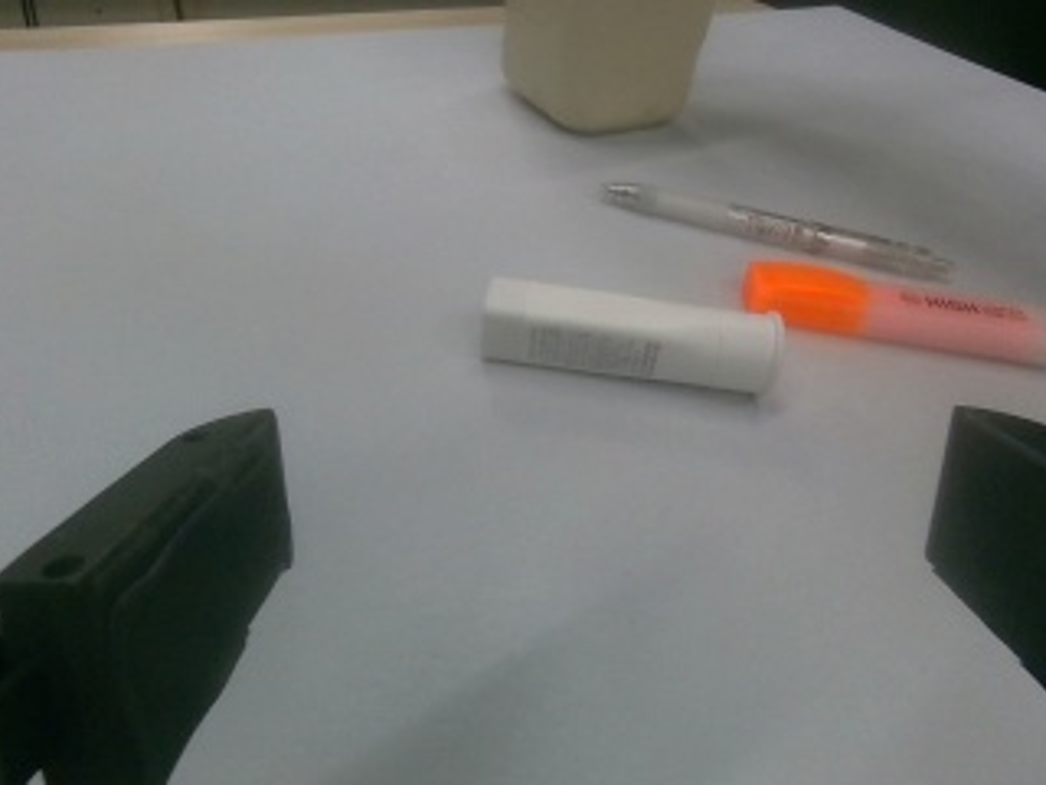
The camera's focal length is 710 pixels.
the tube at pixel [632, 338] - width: 2.5 centimeters
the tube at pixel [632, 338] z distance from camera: 21.0 centimeters
